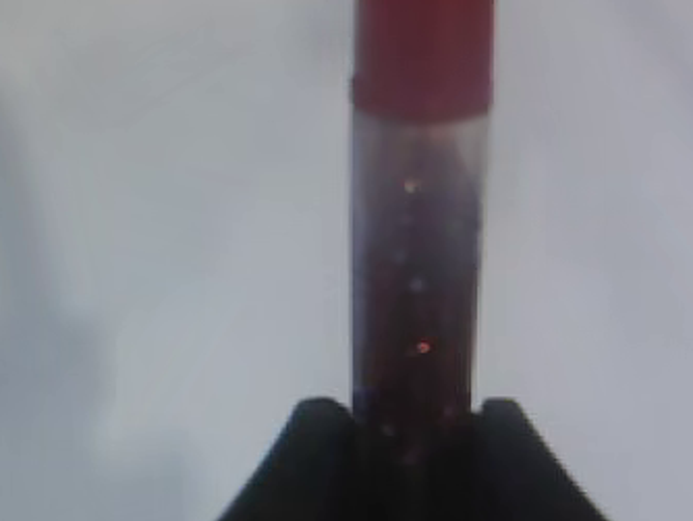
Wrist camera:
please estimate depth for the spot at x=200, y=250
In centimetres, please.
30.6 centimetres
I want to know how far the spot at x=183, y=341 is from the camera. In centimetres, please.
30.0 centimetres
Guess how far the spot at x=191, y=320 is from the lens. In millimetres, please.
302 millimetres
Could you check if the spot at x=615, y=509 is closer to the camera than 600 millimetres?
yes
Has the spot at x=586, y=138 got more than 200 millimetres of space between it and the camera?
yes
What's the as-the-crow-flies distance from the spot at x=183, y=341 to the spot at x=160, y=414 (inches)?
0.8 inches
